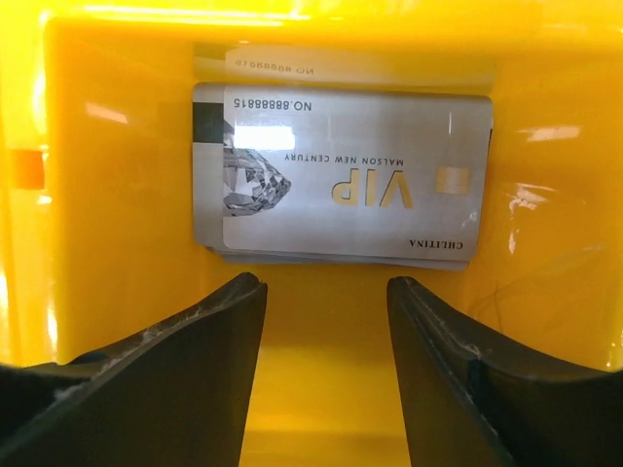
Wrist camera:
Distance from the claw tips to the cards at x=341, y=219 is estimated at 2.4cm.
